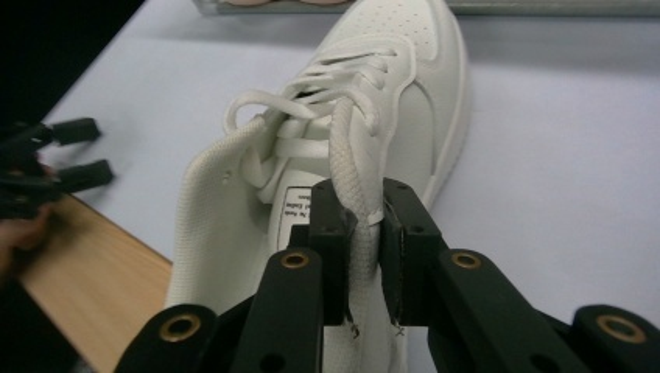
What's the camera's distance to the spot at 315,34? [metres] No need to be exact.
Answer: 0.30 metres
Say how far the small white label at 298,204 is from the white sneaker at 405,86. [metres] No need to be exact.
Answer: 0.07 metres
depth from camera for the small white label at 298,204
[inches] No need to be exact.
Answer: 5 inches
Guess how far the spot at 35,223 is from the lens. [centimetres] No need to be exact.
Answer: 31 centimetres
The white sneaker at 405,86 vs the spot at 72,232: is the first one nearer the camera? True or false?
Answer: true
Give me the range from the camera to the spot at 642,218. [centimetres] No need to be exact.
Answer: 15 centimetres
